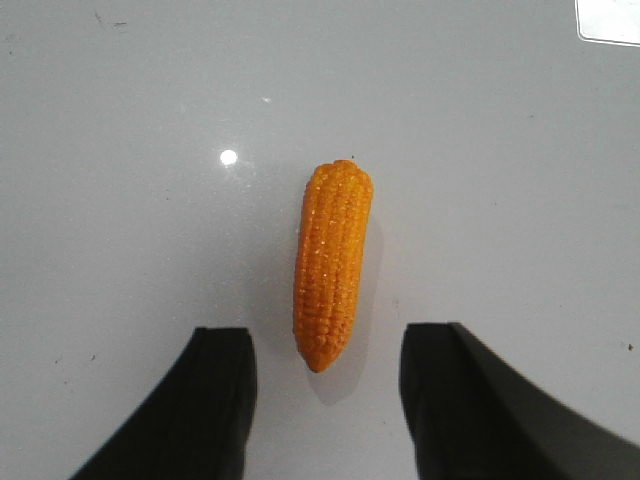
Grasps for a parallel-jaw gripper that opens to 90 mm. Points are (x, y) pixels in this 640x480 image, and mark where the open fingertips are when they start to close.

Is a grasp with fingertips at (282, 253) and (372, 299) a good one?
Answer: Yes

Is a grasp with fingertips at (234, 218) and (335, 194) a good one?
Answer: No

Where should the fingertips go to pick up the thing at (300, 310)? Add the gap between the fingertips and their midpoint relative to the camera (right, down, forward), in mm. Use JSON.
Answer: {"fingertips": [[281, 258], [377, 274]], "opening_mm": 65, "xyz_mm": [8, 25, 328]}

